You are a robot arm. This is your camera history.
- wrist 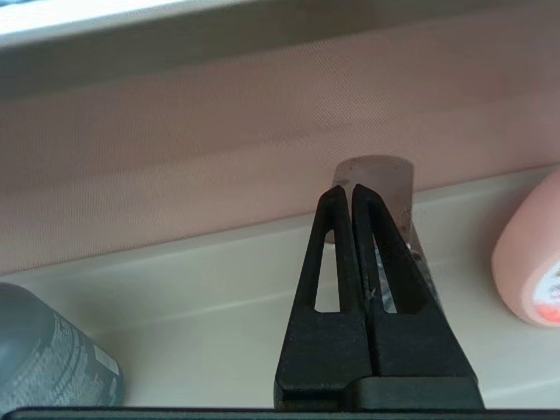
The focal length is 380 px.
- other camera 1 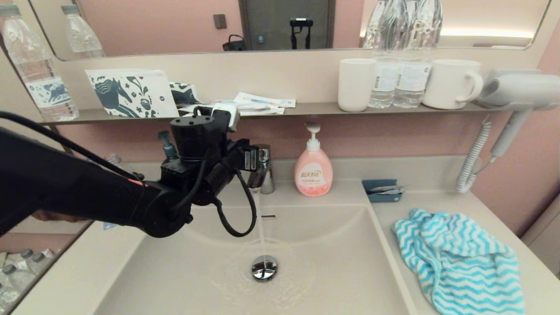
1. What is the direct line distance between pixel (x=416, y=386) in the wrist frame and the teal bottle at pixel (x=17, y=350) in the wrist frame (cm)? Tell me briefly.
~21.9 cm
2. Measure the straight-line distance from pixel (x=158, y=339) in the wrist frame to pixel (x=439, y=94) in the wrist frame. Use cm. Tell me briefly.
Best guess: 28.2 cm.
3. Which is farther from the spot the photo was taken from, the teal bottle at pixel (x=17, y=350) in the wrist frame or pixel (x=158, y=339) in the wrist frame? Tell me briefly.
pixel (x=158, y=339) in the wrist frame
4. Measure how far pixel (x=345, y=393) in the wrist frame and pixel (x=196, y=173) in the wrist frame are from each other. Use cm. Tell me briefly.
Straight line: 20.2 cm.
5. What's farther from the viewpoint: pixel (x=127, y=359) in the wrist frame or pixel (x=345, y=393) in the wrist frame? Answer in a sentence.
Pixel (x=127, y=359) in the wrist frame lies farther out.
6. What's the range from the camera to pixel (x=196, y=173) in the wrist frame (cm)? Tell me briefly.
Around 25.1 cm.
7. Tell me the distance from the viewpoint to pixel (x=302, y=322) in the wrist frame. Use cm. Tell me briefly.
8.1 cm or so.
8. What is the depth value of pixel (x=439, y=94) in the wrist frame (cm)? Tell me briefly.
Roughly 21.8 cm from the viewpoint.
